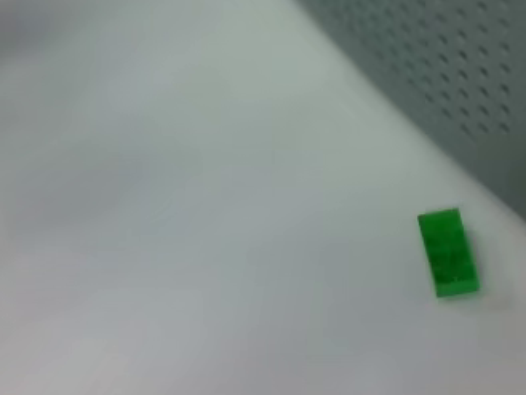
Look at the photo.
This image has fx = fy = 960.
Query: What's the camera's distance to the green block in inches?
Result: 14.3
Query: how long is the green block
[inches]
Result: 1.3
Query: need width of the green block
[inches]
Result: 0.6
